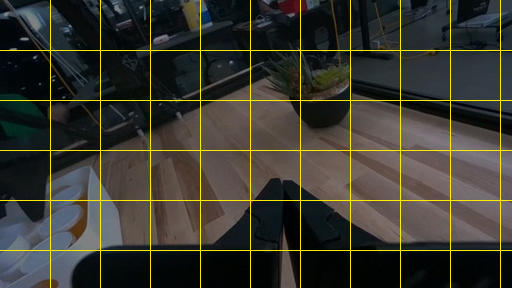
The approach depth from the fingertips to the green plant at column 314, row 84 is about 31.9 centimetres.
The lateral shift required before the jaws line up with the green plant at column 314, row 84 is 7.3 centimetres to the right.
